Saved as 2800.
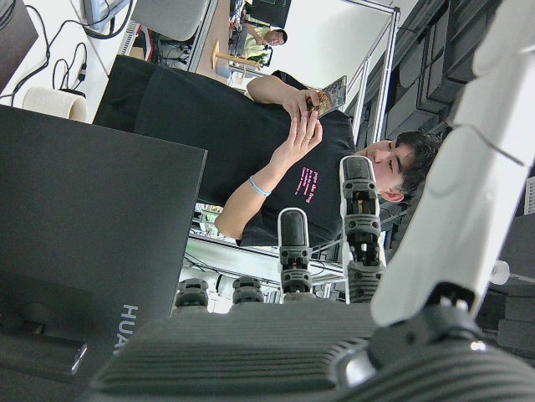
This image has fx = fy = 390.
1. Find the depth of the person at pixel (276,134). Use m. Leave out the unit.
1.249
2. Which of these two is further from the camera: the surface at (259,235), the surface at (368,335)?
surface at (259,235)
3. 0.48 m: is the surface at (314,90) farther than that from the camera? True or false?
True
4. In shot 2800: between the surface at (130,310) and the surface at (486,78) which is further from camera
surface at (130,310)
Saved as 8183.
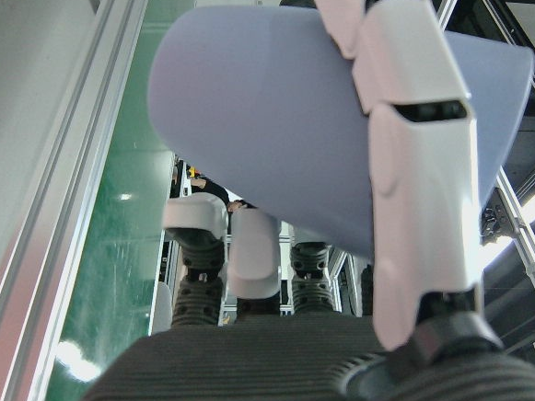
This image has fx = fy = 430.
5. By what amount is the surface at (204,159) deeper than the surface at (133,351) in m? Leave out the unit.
0.049
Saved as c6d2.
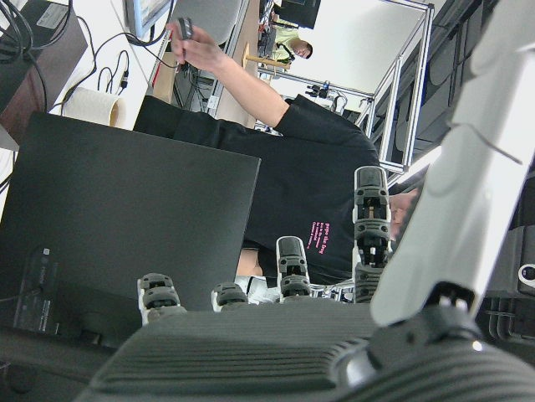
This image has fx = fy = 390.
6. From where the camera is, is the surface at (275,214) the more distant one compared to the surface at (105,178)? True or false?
True
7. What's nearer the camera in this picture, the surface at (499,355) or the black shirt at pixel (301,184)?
surface at (499,355)
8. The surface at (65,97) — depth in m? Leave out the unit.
0.746
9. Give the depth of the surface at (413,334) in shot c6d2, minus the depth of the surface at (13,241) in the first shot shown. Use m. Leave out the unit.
-0.418
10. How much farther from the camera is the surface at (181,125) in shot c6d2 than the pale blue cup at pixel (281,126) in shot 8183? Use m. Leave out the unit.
1.096
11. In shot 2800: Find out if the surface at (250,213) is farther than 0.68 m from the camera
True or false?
True
